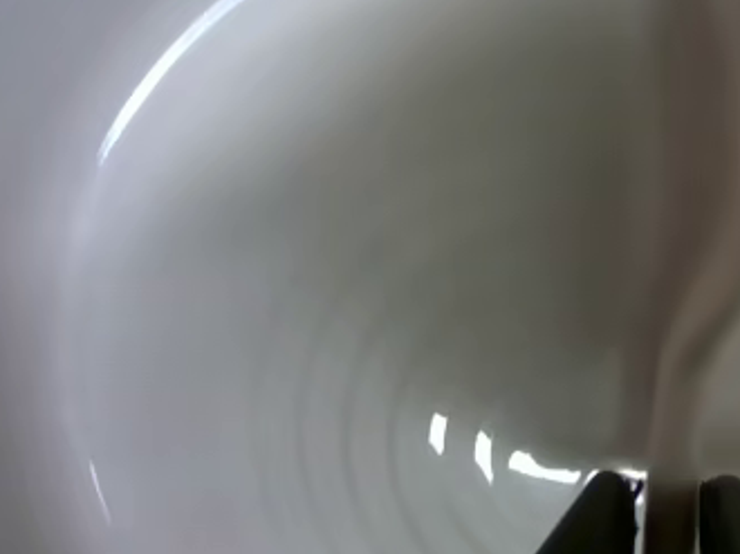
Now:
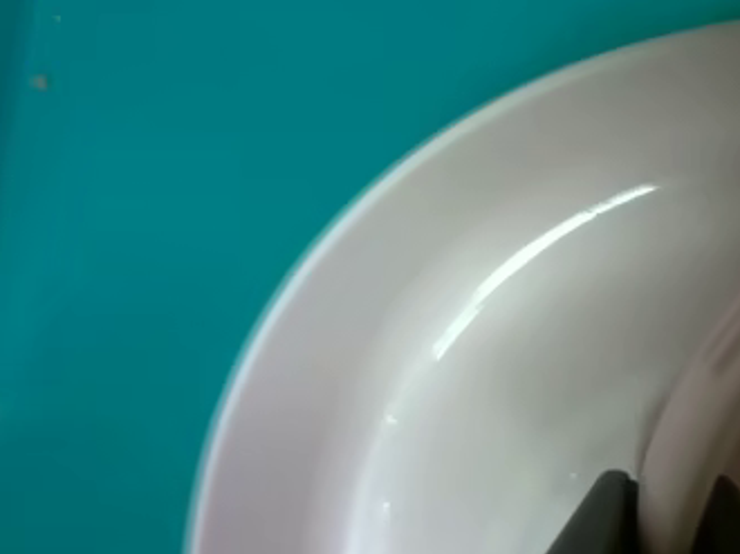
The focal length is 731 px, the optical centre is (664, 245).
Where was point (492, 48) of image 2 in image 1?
out of view
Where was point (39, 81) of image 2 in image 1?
out of view
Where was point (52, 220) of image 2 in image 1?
out of view
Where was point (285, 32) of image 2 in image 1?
out of view
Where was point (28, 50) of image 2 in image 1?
out of view
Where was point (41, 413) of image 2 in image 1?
out of view
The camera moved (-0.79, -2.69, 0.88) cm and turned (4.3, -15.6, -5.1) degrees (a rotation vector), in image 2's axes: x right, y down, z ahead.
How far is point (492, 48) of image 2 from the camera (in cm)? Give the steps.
In image 1: out of view, so can't triangulate
Depth ≈ 10.3 cm
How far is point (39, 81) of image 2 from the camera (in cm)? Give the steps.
In image 1: out of view, so can't triangulate
Depth ≈ 13.1 cm
